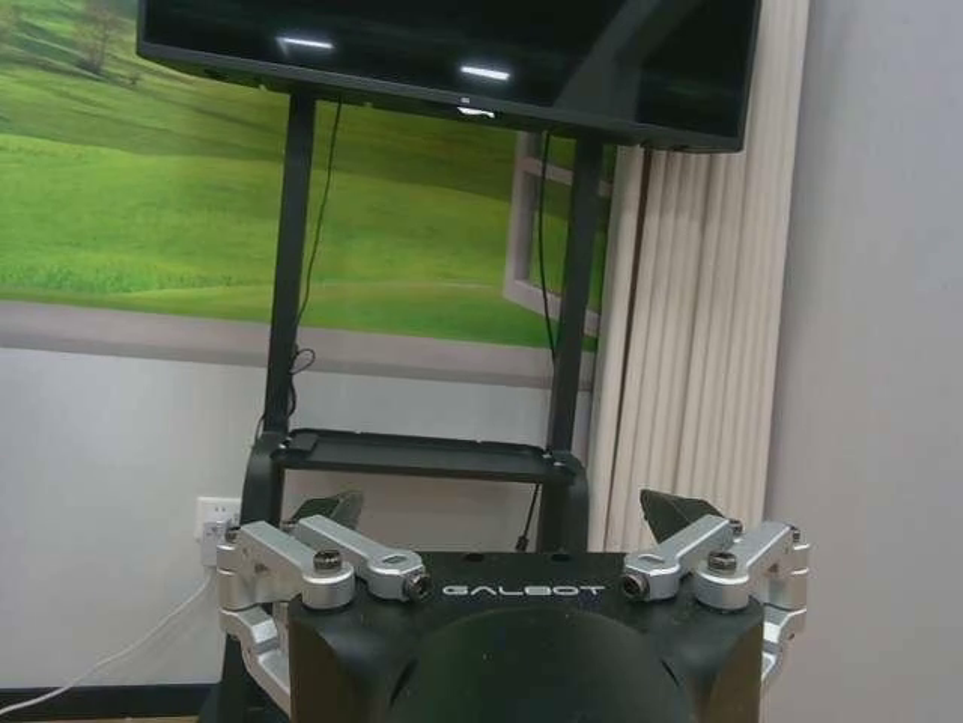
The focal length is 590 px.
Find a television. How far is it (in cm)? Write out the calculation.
Position in the image: (453, 62)
Opposite edges: (209, 76), (750, 76)
Size in pixels = 750 − 209 = 541 px
Physical size ≈ 87.9 cm
Distance from the camera = focal length × physical size ÷ size in pixels = 590 × 87.9 ÷ 541 = 95.9 cm
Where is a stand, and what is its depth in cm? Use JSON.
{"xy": [423, 454], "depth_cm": 99.5}
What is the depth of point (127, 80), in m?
1.043
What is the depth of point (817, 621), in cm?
105.8
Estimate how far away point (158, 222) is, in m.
1.070
